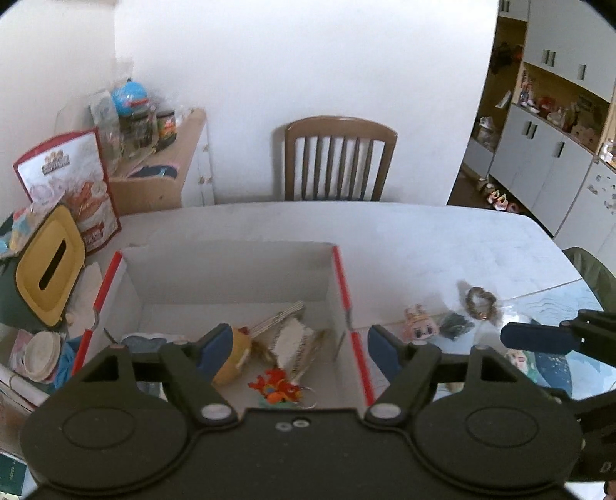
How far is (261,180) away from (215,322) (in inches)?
36.25

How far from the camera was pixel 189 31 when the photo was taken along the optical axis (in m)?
0.692

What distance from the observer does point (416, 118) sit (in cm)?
107.7

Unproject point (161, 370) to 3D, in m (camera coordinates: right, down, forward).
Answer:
(-0.047, 0.036, 0.082)

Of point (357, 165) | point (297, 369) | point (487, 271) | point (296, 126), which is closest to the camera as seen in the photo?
point (297, 369)

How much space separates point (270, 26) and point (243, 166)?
0.580 metres

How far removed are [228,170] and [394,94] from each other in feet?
2.490

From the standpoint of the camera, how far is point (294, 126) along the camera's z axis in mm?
909

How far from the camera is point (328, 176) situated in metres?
1.124

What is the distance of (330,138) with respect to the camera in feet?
3.352

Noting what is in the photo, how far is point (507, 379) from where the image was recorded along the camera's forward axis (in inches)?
2.66

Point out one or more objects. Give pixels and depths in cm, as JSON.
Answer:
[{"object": "pink figurine", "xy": [419, 328], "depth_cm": 34.3}]

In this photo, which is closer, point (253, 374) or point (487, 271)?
point (253, 374)

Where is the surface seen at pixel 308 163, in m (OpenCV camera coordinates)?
(0.022, -0.378, 1.055)

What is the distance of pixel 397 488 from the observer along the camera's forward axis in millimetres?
37

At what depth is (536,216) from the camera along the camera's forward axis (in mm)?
1717

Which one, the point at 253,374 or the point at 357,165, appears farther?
the point at 357,165

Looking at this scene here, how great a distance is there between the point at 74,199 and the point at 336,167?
972 millimetres
